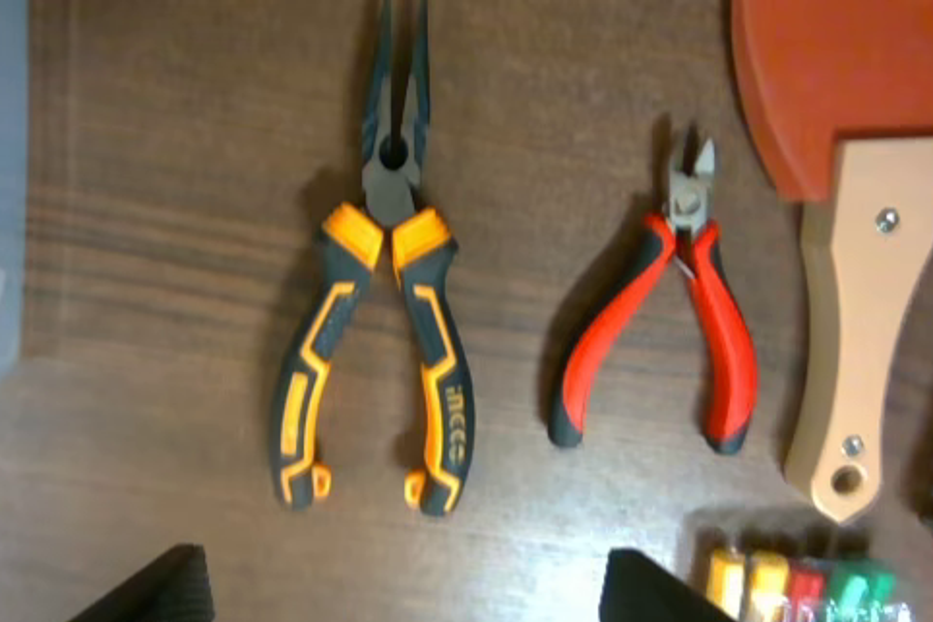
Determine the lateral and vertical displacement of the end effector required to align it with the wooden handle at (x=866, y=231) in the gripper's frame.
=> 5.8 inches right and 0.9 inches up
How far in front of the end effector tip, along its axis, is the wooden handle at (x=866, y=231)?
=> Approximately 4.8 inches
